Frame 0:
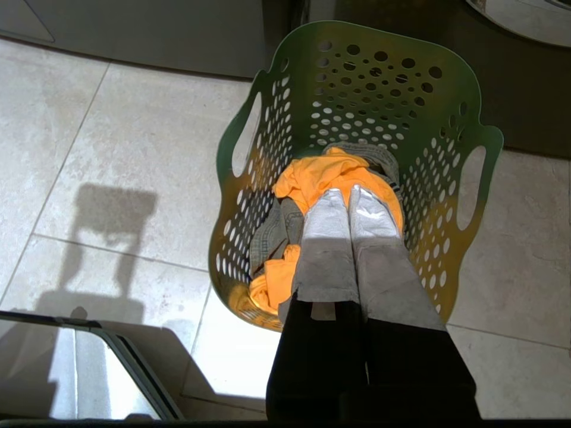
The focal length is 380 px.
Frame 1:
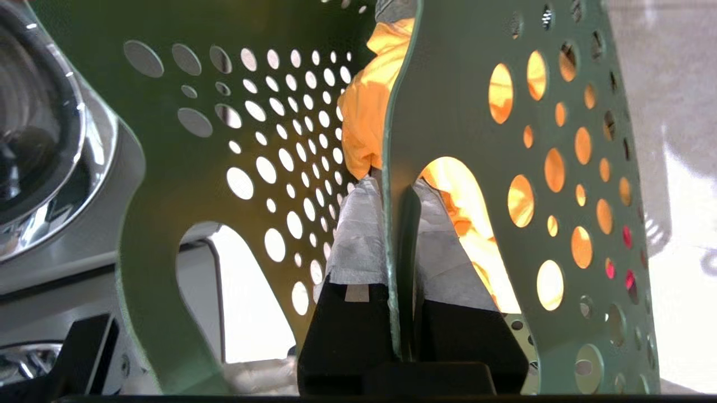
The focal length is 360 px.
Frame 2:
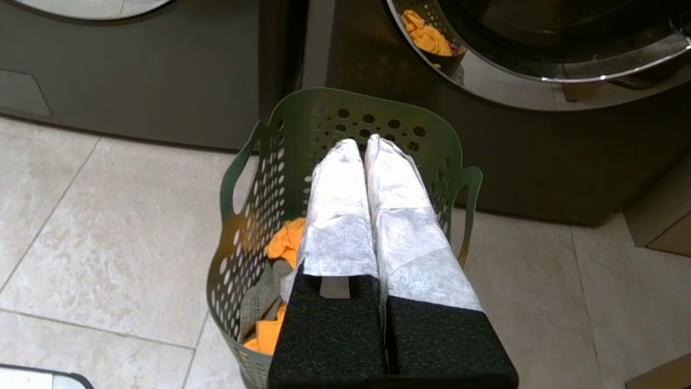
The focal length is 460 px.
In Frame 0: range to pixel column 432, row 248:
51 centimeters
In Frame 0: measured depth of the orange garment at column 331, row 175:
63 centimeters
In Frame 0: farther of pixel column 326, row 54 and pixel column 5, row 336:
Pixel column 326, row 54
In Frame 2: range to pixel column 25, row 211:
87 centimeters
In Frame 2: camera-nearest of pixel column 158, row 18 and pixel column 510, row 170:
Pixel column 158, row 18
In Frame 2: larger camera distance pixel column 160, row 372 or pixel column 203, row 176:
Pixel column 203, row 176
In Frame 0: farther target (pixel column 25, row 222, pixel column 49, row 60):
Pixel column 49, row 60
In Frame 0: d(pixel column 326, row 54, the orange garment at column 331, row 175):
19 centimeters
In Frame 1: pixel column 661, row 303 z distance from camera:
59 centimeters
